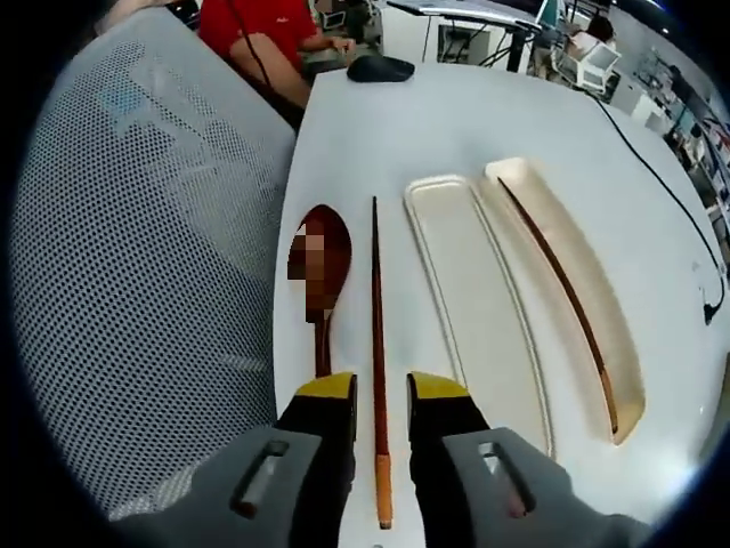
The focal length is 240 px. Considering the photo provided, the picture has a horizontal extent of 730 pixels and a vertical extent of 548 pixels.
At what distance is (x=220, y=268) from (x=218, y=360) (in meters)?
0.063

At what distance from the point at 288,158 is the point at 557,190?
0.270 meters

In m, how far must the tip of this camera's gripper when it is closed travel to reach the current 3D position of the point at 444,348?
0.029

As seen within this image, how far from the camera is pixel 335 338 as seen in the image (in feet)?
0.455

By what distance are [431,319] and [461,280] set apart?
3.2 centimetres

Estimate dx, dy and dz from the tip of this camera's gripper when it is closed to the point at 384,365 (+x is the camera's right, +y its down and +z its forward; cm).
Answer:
(-0.7, 0.1, 0.2)

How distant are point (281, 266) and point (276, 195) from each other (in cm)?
8.4

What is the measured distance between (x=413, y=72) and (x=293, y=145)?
0.207m

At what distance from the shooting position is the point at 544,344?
0.403 ft

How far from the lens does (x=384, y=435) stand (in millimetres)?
112

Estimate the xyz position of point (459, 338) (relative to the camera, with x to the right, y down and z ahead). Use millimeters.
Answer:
(48, 42, 132)

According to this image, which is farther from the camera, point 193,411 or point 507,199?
point 507,199

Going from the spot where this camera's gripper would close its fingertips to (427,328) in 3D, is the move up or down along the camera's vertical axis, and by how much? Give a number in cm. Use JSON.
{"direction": "up", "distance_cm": 1.9}

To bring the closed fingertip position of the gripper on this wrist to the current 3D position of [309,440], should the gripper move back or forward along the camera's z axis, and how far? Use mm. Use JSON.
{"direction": "back", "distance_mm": 70}

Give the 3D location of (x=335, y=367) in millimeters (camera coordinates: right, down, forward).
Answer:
(-24, 59, 131)

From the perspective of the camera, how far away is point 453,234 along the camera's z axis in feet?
0.525

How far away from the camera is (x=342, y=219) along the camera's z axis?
0.173 meters

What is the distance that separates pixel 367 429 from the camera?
115 millimetres

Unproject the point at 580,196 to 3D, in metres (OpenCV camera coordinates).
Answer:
(0.198, -0.068, 0.167)

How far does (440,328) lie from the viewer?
136 mm

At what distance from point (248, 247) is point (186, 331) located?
0.270ft

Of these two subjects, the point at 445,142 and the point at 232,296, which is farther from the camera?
the point at 445,142

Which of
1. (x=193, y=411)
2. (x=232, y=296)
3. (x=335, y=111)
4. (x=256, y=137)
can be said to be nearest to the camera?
(x=193, y=411)

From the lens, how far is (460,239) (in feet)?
0.520

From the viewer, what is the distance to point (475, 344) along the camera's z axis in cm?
12.9

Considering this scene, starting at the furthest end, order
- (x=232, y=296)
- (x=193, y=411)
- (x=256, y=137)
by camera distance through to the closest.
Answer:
(x=256, y=137)
(x=232, y=296)
(x=193, y=411)

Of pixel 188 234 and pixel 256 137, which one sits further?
pixel 256 137
